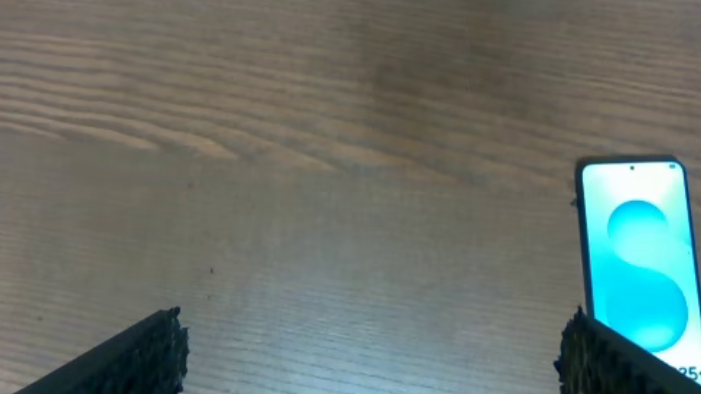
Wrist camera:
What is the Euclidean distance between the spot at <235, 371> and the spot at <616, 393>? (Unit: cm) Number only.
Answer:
29.4
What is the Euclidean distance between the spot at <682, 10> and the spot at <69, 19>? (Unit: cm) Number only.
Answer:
47.8
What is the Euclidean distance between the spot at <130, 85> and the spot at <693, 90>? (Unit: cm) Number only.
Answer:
42.5
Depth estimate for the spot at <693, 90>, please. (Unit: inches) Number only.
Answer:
13.0
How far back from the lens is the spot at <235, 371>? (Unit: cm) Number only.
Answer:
33.2
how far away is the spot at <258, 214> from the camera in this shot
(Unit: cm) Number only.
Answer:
34.3
